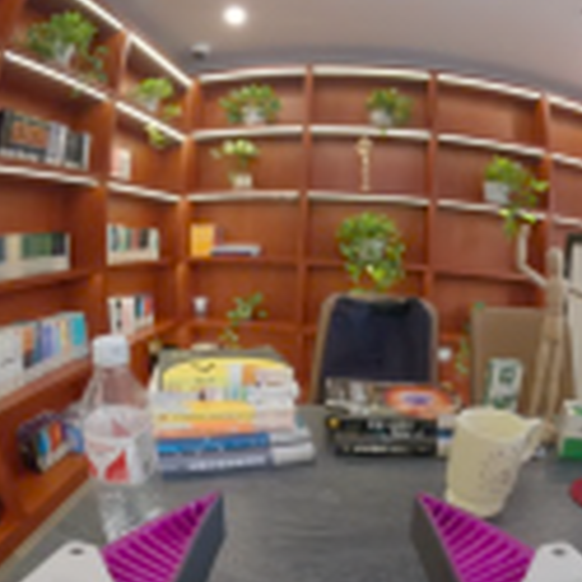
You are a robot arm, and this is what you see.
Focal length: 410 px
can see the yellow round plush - no
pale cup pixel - (491, 458)
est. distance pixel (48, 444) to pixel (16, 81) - 1.6 m
